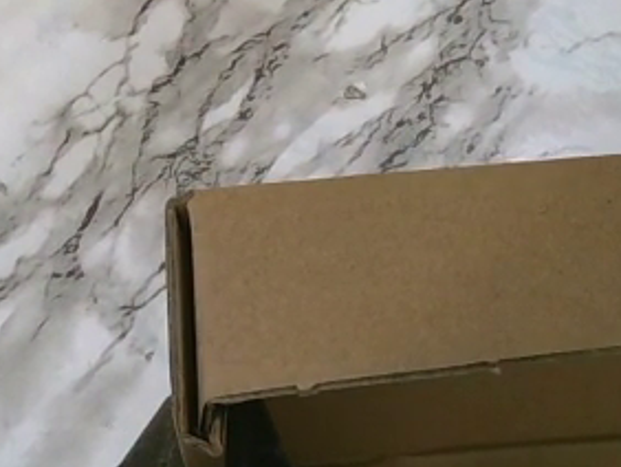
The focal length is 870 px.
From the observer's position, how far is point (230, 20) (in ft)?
0.896

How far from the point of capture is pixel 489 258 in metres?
0.099

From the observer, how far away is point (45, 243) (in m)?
0.241

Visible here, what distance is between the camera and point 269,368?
0.091 m

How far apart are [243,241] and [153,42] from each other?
0.183 metres

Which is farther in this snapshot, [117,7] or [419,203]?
[117,7]

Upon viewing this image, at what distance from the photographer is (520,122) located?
0.860 ft

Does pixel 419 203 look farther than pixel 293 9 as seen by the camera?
No

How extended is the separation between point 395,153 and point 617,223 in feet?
0.513

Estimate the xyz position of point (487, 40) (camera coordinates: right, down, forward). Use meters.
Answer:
(0.054, -0.058, 0.273)

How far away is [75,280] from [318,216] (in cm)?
15.0

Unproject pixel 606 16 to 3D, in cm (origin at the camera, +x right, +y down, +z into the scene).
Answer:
(9.1, -6.6, 27.8)

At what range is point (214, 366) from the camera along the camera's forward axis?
92 millimetres

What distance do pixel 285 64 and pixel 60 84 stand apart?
68mm

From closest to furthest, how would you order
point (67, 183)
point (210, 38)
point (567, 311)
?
point (567, 311)
point (67, 183)
point (210, 38)

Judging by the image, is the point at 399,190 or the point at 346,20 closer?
the point at 399,190

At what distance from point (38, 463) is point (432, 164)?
5.44 inches

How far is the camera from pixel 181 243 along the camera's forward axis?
0.345 feet

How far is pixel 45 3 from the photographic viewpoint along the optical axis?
0.897 feet

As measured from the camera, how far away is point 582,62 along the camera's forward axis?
0.890 feet

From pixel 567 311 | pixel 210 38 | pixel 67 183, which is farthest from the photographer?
pixel 210 38

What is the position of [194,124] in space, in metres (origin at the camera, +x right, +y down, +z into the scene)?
(-0.035, -0.032, 0.258)

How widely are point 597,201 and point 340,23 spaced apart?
7.16 inches
